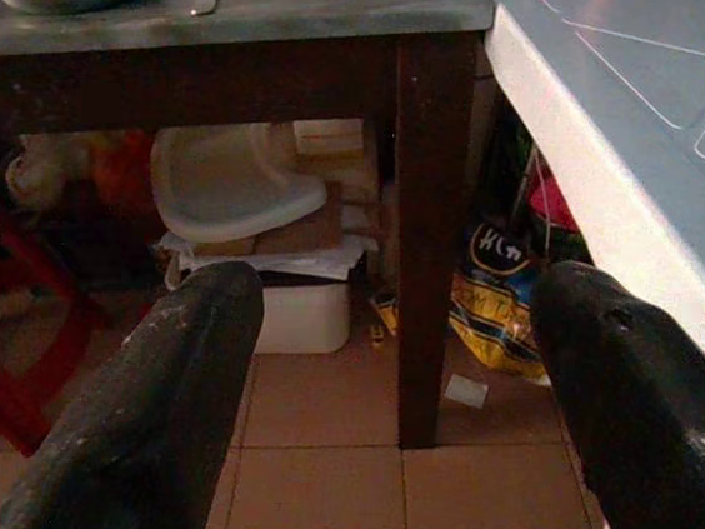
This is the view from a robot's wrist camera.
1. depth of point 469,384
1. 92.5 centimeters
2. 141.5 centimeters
1
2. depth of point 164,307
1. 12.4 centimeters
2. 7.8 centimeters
2
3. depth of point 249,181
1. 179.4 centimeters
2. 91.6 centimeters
2
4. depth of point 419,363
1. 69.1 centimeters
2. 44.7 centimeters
1
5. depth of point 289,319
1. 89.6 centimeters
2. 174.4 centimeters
1
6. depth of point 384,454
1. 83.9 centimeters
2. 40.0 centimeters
1
